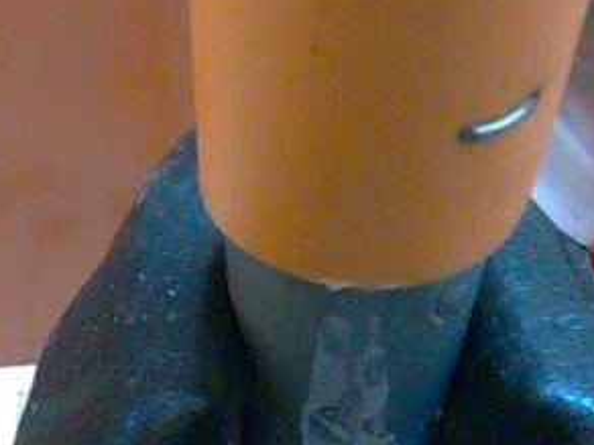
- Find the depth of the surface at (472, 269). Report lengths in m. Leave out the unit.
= 0.065
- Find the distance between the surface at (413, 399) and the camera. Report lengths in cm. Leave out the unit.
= 7.1
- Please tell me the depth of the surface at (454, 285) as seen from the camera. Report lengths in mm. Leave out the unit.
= 64
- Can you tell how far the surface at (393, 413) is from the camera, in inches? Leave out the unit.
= 2.8
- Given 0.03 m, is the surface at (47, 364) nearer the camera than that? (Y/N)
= N
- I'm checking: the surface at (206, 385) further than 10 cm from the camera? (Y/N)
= N
